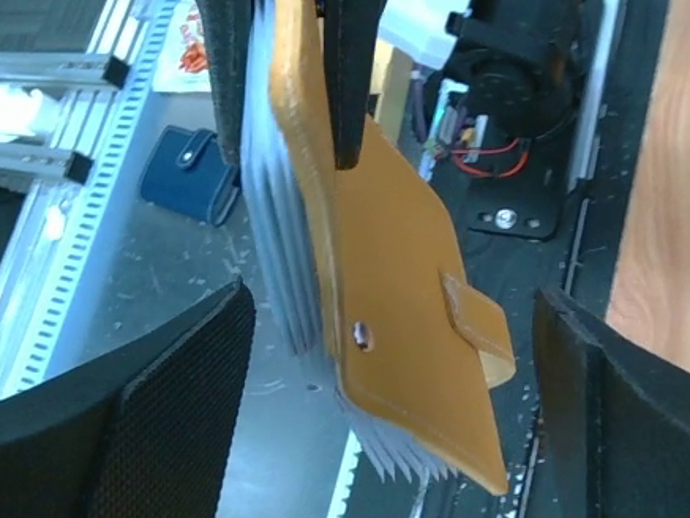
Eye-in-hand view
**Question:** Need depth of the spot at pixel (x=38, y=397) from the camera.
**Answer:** 9.0cm from the camera.

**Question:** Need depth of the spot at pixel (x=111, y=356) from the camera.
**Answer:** 10.6cm from the camera.

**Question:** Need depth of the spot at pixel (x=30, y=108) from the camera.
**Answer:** 81.3cm from the camera.

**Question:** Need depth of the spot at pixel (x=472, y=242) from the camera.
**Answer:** 49.0cm from the camera.

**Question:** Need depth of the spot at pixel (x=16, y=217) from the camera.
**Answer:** 80.0cm from the camera.

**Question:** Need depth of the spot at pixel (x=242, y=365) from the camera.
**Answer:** 13.8cm from the camera.

